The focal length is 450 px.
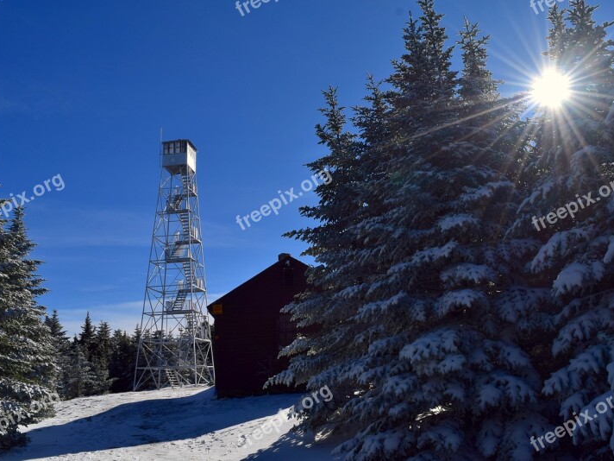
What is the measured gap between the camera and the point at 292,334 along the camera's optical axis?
943 inches

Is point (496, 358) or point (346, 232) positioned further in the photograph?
point (346, 232)

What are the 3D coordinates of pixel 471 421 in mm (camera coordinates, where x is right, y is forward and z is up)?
(3224, 8867, -3747)

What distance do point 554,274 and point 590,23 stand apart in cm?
497

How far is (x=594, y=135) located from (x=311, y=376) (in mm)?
8974

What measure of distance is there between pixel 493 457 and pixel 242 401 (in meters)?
15.3

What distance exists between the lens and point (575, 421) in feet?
23.2

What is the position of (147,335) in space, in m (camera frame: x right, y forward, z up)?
(-17.15, 48.75, -11.30)

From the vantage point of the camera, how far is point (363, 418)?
9234mm

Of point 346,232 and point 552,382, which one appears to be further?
point 346,232

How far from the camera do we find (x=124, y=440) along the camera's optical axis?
47.6 feet

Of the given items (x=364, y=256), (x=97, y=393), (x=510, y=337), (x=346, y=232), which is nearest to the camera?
(x=510, y=337)

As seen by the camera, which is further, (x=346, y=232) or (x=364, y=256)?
(x=346, y=232)

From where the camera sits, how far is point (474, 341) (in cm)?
863

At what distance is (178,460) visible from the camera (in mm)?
12094

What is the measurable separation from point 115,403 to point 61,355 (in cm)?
2784

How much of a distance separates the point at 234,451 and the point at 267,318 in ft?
37.1

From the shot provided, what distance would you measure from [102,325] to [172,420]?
5882 cm

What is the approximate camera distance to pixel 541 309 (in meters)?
8.64

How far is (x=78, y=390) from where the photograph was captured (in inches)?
1772

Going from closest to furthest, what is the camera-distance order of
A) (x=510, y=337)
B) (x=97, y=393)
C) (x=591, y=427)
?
(x=591, y=427), (x=510, y=337), (x=97, y=393)

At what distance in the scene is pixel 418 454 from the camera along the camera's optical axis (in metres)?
8.23

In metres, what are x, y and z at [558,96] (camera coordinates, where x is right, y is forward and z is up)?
(4.80, 8.62, 2.56)
